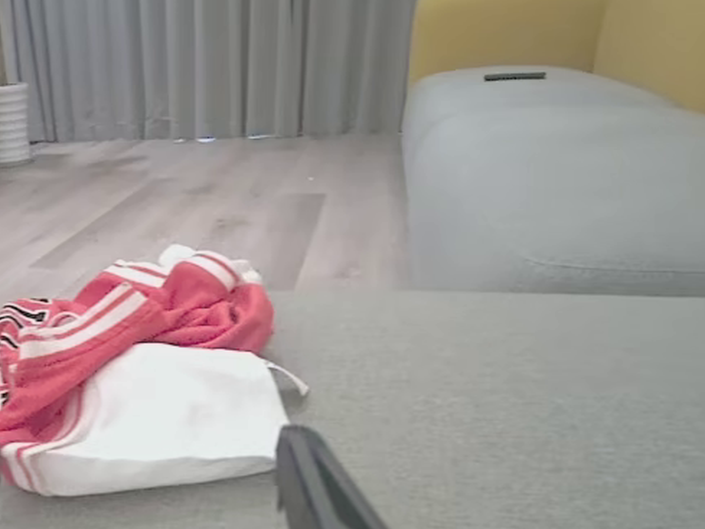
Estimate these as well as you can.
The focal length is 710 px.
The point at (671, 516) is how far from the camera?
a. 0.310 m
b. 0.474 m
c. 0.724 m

a

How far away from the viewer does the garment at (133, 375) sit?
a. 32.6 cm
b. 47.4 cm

a

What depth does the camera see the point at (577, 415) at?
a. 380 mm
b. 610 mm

a

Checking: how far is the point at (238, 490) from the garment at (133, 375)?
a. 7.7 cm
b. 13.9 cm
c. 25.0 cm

a

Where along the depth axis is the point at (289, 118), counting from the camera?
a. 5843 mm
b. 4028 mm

b

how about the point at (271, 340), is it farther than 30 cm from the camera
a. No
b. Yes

b

